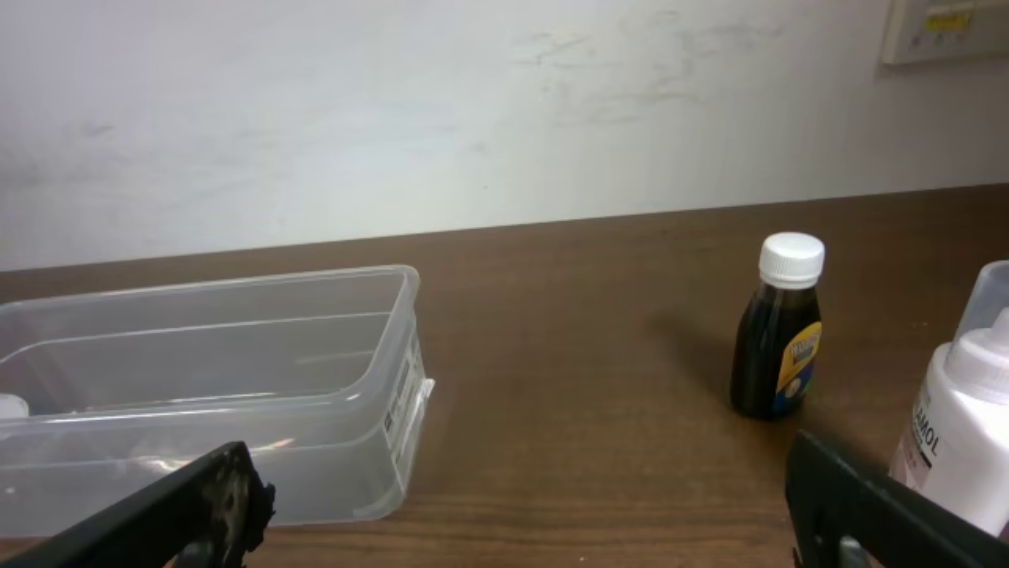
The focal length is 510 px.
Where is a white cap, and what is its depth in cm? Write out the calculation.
Location: (792, 261)
Edges: (791, 232), (791, 289)
Apparent span = 289 - 232 = 57 px
True span ≈ 3.1 cm
Distance from the camera = focal length × true span / apparent span = 510 × 3.1 / 57 = 27.7 cm
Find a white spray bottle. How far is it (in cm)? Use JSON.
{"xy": [962, 418], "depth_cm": 18.7}
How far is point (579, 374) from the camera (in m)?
0.375
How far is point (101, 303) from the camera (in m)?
0.362
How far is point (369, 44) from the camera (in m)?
0.564
